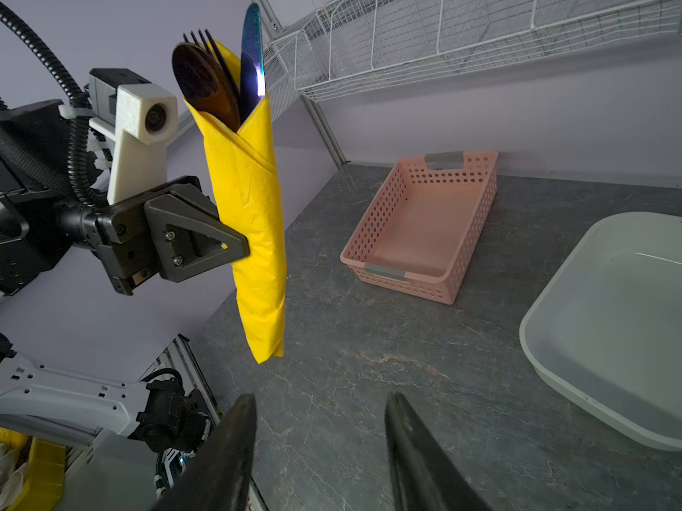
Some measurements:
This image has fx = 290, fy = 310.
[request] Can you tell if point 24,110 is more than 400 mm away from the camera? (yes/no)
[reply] no
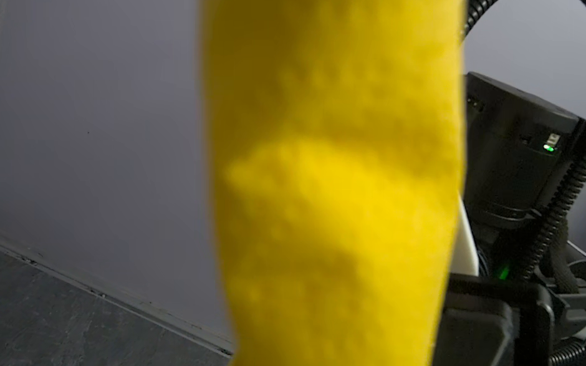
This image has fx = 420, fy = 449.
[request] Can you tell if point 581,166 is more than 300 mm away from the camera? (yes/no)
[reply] no
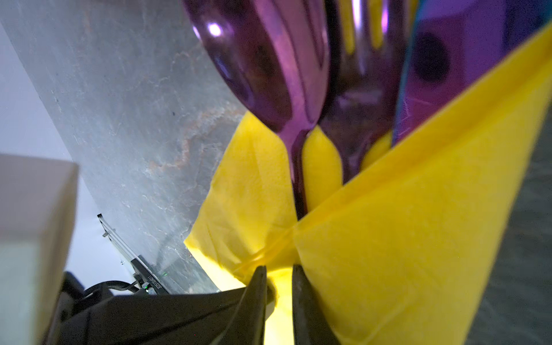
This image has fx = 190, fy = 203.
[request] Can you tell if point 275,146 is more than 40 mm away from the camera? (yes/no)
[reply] yes
